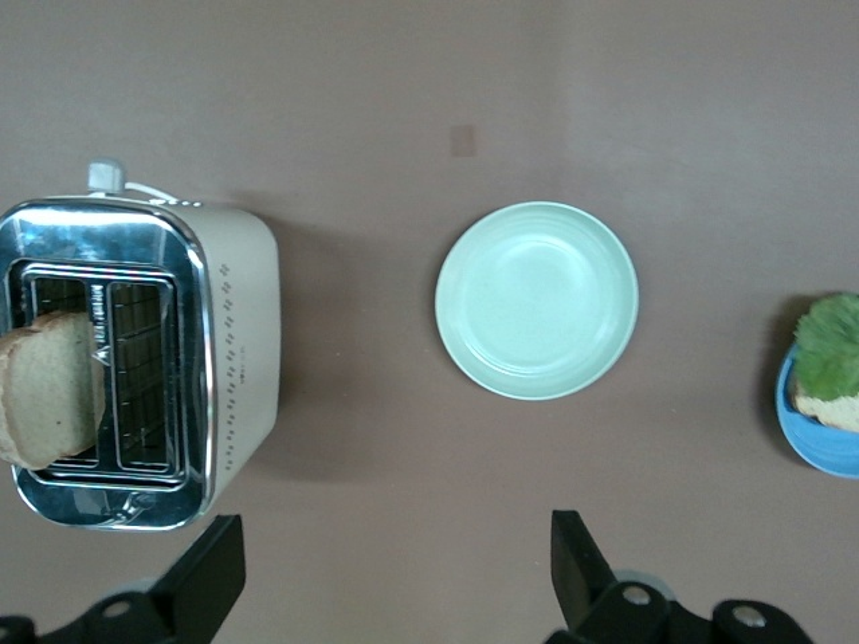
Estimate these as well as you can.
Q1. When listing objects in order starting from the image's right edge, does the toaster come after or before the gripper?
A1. After

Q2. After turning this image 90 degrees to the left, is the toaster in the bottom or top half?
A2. Bottom

